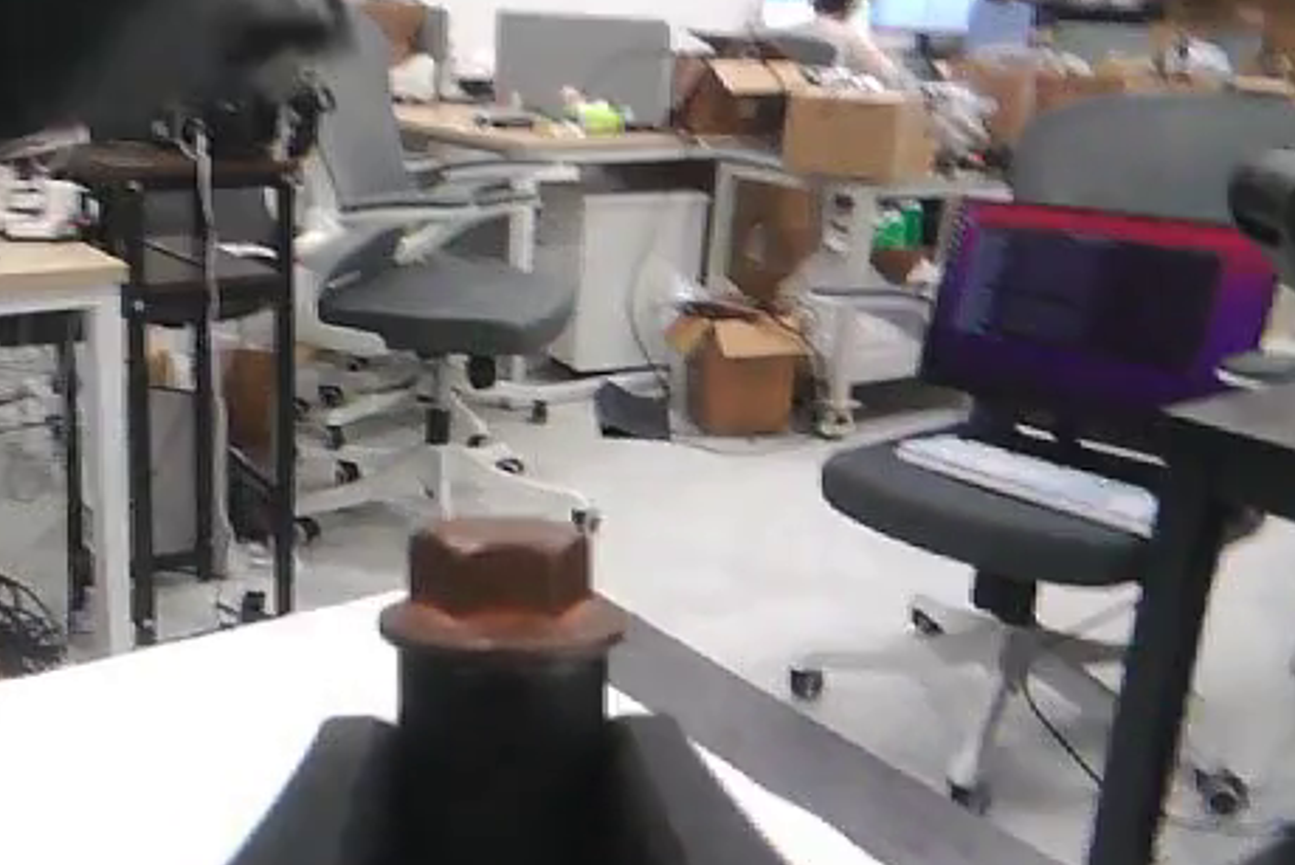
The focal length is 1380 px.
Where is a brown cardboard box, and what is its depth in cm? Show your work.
Pixel: (843, 133)
Edges: (787, 130), (933, 140)
Apparent size = sqrt((933 - 787)^2 + (140 - 130)^2) = 146 px
True size ≈ 35.5 cm
Distance from the camera = focal length * true size / apparent size = 1380 * 35.5 / 146 = 335.5 cm
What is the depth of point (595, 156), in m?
3.59
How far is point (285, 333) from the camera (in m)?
2.37
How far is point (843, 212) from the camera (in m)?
3.62
